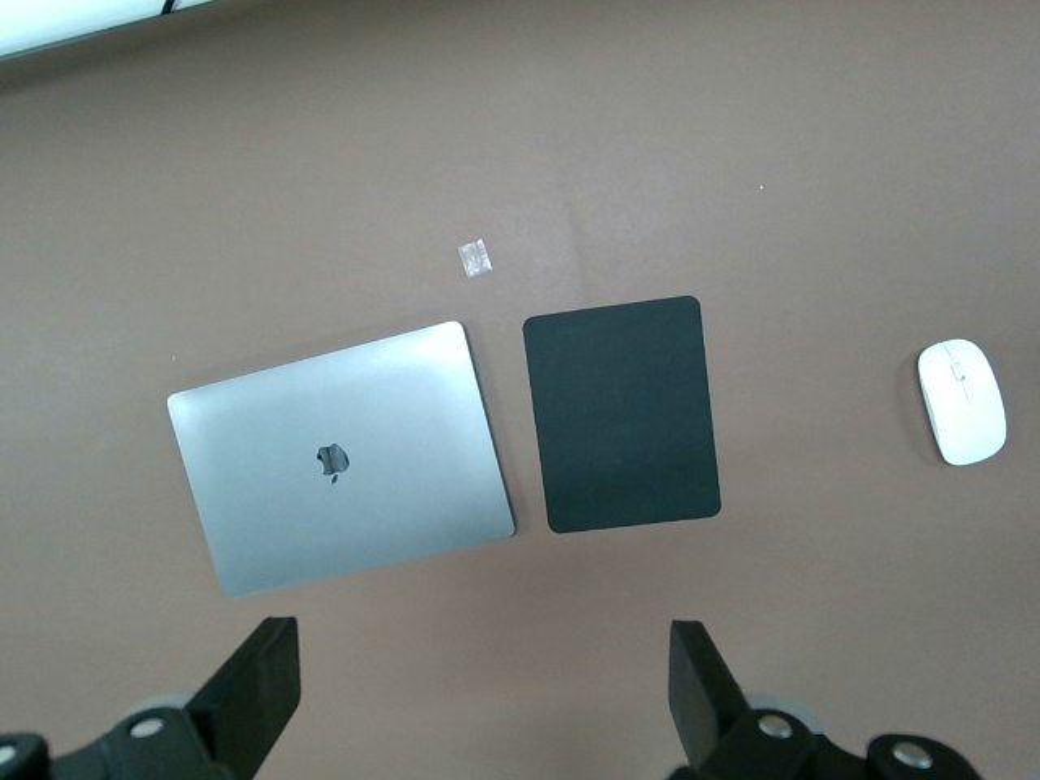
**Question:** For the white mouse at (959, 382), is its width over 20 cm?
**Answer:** no

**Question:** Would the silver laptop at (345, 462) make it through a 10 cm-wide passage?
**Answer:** no

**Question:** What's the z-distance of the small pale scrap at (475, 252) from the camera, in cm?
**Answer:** around 58.5 cm

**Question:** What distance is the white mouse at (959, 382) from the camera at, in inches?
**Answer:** around 21.5 in

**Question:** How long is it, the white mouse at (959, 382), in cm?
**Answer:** around 10.8 cm

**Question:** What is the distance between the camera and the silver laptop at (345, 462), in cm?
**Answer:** around 59.9 cm

